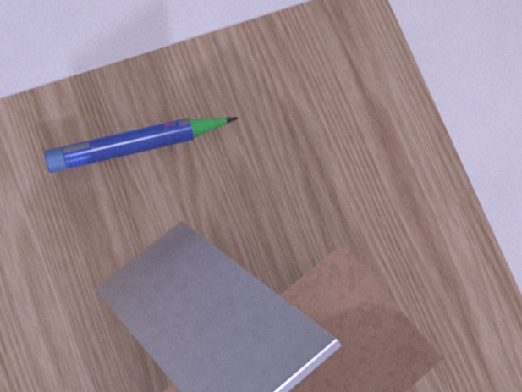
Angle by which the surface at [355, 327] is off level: 0°
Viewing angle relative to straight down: 16°
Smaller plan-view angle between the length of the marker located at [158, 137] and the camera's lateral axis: 16°
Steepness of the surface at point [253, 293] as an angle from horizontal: 50°
